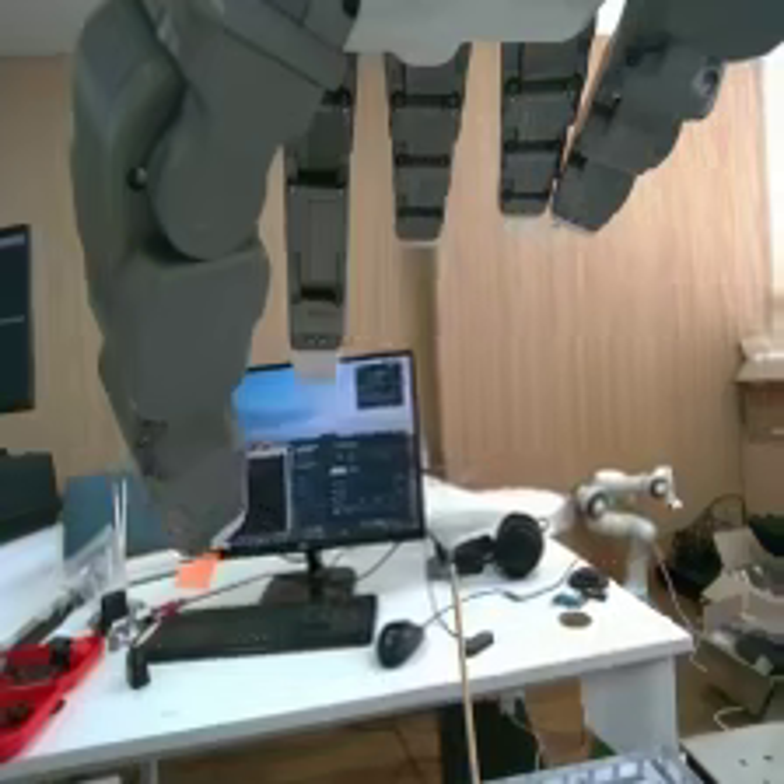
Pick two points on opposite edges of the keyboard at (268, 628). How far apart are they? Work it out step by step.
Actual size ≈ 42.9 cm
Opposite edges: (148, 639), (371, 620)
Apparent size = sqrt((371 - 148)^2 + (639 - 620)^2) = 224 px
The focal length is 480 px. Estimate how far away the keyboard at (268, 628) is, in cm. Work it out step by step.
Depth = focal length * actual size / apparent size = 480 * 42.9 / 224 = 91.9 cm
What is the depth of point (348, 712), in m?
0.70
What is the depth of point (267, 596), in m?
1.05
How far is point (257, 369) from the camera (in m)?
1.12
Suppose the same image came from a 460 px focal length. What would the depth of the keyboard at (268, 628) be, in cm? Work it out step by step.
Depth = focal length * actual size / apparent size = 460 * 42.9 / 224 = 88.1 cm
